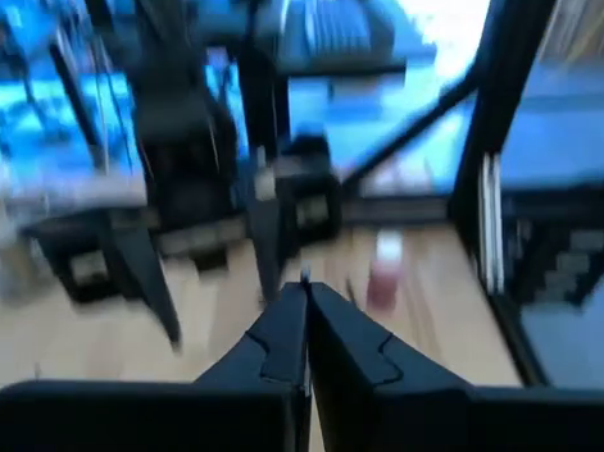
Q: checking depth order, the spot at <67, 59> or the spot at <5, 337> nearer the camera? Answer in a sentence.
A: Between the spot at <67, 59> and the spot at <5, 337>, the one closer to the camera is the spot at <5, 337>.
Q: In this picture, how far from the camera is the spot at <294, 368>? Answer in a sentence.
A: The camera is separated from the spot at <294, 368> by 0.062 m.
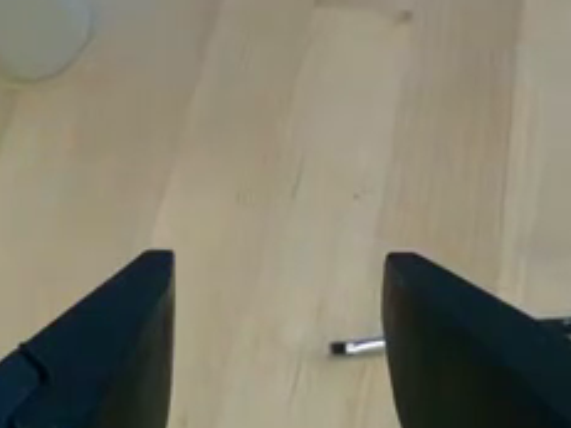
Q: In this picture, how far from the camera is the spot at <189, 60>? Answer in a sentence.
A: The camera is separated from the spot at <189, 60> by 0.381 m.
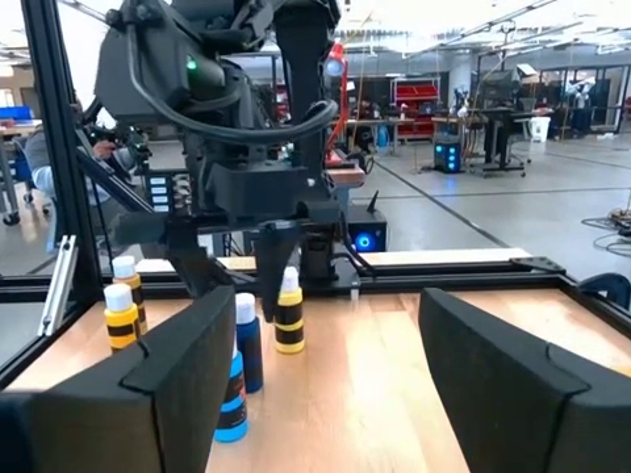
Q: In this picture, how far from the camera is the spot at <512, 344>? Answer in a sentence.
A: The camera is separated from the spot at <512, 344> by 0.076 m.
